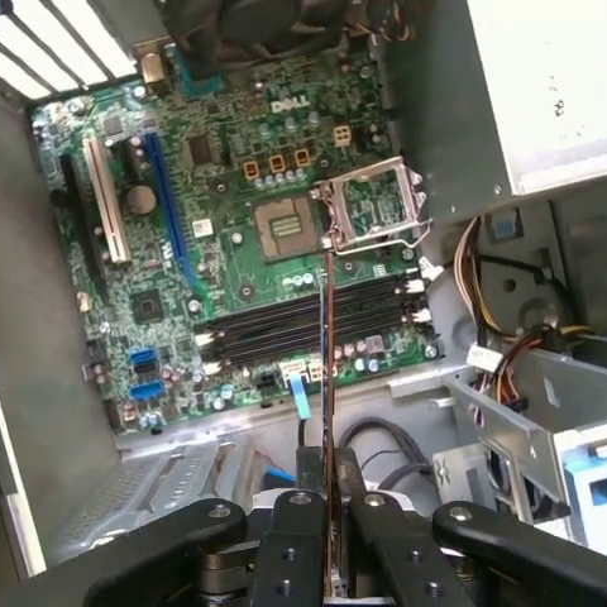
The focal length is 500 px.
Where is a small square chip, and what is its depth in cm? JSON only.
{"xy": [146, 304], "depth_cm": 35.9}
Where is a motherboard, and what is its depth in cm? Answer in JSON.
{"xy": [196, 224], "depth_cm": 35.7}
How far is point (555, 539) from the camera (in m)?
0.097
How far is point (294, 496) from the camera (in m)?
0.123
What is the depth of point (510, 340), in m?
0.354
